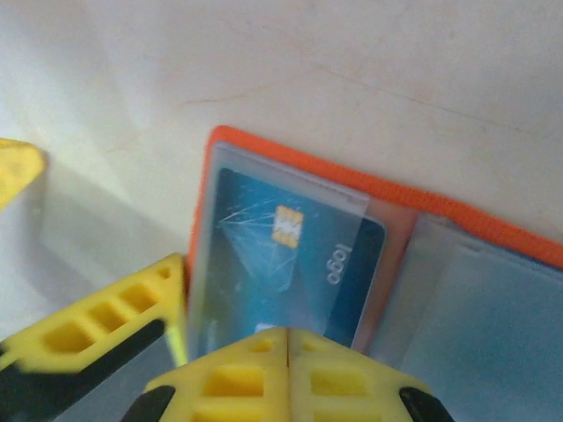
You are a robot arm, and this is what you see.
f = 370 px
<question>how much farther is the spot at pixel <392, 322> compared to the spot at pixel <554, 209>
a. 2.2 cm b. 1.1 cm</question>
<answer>a</answer>
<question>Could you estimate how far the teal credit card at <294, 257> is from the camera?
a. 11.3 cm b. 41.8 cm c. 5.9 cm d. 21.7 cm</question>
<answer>a</answer>
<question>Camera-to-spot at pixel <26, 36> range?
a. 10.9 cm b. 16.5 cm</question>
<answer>b</answer>
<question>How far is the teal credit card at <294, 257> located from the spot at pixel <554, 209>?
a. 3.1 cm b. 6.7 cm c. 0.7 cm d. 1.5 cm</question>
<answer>b</answer>
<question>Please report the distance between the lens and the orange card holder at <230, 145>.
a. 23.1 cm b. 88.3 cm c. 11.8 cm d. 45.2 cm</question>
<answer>c</answer>
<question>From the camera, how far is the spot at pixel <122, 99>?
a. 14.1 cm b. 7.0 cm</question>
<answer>a</answer>
